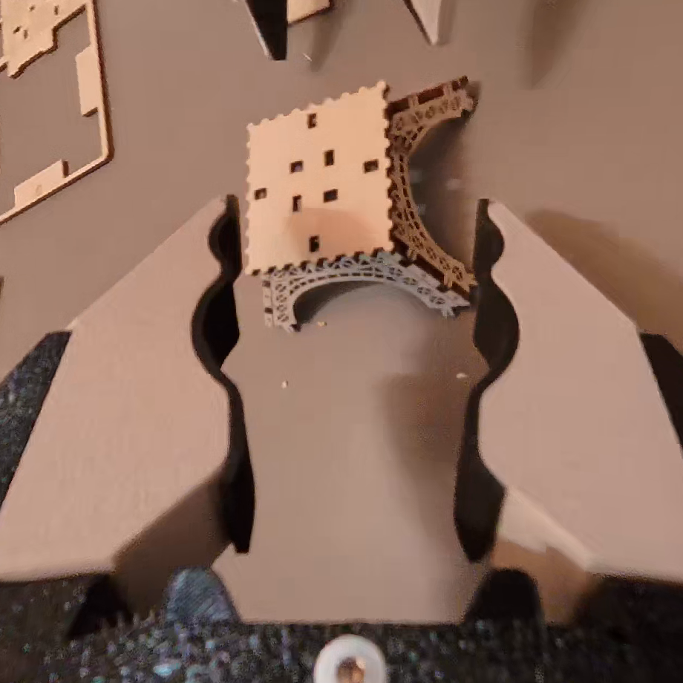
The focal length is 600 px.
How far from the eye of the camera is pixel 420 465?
17.6 centimetres

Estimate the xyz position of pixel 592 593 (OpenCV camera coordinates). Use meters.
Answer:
(0.026, 0.025, 0.066)

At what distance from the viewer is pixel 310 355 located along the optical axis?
0.196 m

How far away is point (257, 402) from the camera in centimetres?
20.5

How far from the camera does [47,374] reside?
0.087m

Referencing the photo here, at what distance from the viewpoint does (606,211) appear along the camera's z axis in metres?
0.155

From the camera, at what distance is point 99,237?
0.820 feet

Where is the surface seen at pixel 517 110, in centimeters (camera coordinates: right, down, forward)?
(5.2, -7.0, 16.8)

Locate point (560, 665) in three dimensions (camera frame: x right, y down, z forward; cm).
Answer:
(1.9, 2.7, 5.4)

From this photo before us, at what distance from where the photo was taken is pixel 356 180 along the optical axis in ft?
0.497

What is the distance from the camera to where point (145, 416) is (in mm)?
81

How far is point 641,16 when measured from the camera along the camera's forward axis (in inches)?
5.98
